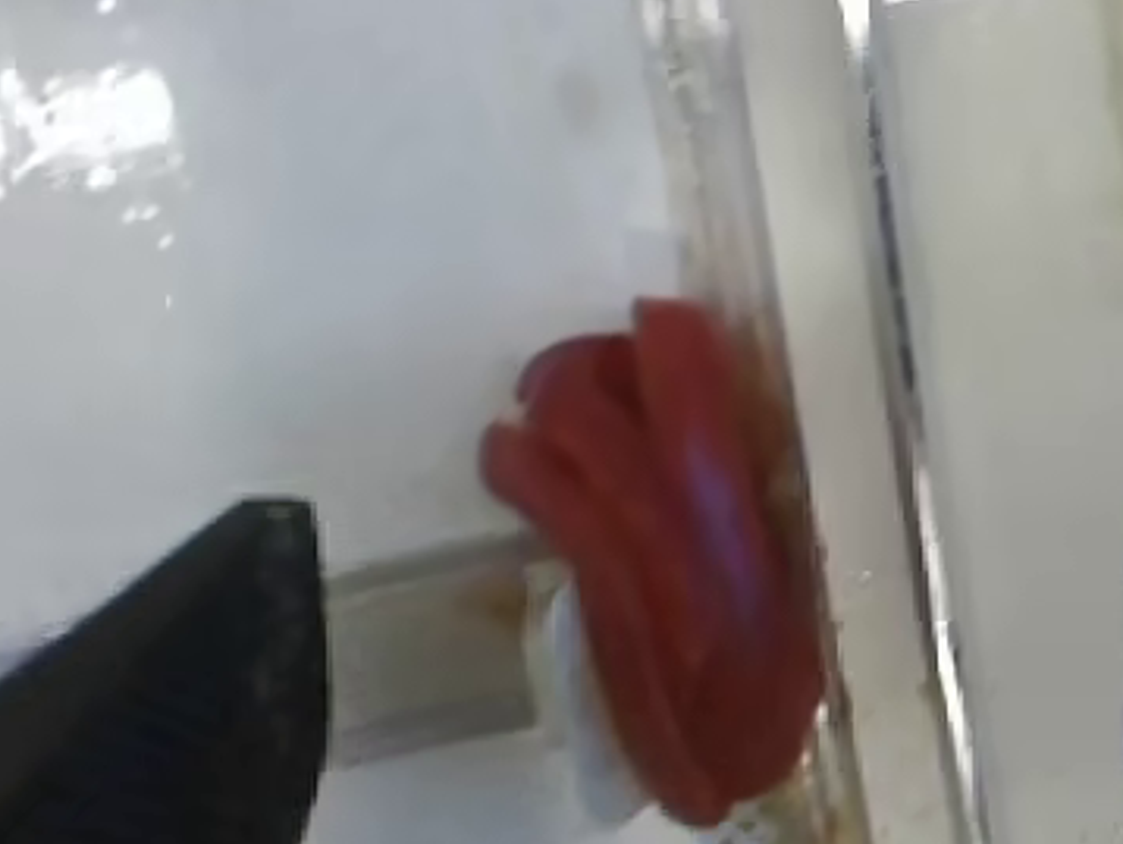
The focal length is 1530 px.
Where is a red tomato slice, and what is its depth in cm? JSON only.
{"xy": [525, 475], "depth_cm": 25.1}
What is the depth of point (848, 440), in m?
0.295
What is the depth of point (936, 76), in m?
0.293
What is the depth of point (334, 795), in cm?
29.3
